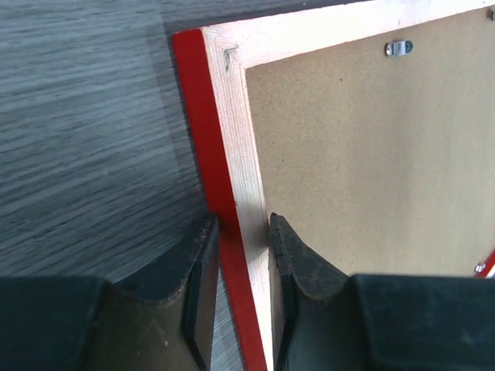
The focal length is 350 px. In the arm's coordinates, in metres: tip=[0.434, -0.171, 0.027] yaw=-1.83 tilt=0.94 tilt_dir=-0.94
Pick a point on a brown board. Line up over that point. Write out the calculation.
Brown board: pixel (386, 132)
Going straight down, the gripper lands at: (240, 221)
Error right in the image ≈ 0.119 m
Error up in the image ≈ 0.032 m
Image right, in the arm's axes = (cos(yaw), sin(yaw)) = (cos(-1.83), sin(-1.83)) = (-0.256, -0.967)
Image up, in the arm's axes = (-sin(yaw), cos(yaw)) = (0.967, -0.256)
Move = error right * image right + error up * image up = 0.119 * (-0.256, -0.967) + 0.032 * (0.967, -0.256) = (0.000, -0.123) m
New position = tip + move = (0.434, -0.171) + (0.000, -0.123) = (0.434, -0.294) m
Distance to move = sqrt(0.000^2 + (-0.123)^2) = 0.123 m
Lined up before moving (within 0.02 m)? 0.123 >= 0.02, so no
